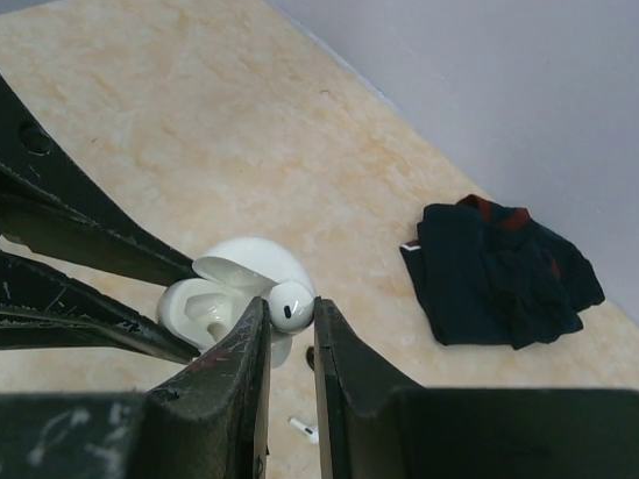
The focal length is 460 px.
Q1. In this picture, how far from the camera is the spot at 191,255?
A1. About 0.463 m

Q2. The spot at 174,207 from the spot at 506,77, distance?
A2. About 0.440 m

Q3. What is the distance between the spot at 97,2 and the spot at 467,188, measured point to point?
A3. About 0.573 m

